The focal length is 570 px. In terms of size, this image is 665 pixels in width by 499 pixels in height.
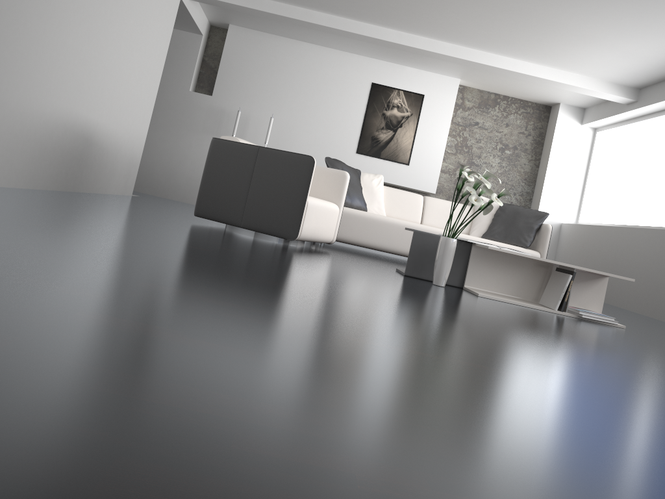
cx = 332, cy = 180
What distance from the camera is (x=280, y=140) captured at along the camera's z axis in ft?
25.5

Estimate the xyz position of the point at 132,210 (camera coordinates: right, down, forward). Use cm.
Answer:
(-142, 21, 408)

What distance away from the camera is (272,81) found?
25.6ft

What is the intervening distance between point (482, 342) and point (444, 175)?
6420 millimetres

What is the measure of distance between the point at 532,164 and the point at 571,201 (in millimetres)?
745

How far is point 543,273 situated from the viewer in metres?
3.84

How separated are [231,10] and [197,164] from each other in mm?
2067

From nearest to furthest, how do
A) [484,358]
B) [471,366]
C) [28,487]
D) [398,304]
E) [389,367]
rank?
[28,487], [389,367], [471,366], [484,358], [398,304]

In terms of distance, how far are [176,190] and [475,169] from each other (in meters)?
4.15

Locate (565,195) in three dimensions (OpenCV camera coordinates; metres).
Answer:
(3.22, 0.20, 7.91)

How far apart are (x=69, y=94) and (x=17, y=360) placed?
3.82 metres

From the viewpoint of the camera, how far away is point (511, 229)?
5674 millimetres

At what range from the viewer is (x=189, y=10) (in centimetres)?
682

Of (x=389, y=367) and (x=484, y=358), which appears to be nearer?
(x=389, y=367)

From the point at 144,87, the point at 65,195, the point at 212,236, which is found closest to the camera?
the point at 212,236

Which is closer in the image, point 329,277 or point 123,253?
point 123,253

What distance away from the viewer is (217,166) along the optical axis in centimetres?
428

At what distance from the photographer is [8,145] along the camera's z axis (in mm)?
3525

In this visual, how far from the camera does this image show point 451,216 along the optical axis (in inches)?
144

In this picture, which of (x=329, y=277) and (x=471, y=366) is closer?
(x=471, y=366)

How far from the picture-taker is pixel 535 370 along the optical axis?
1579 mm

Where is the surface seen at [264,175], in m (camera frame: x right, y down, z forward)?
(-0.49, -0.04, 4.12)

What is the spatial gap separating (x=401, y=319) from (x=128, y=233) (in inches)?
54.3
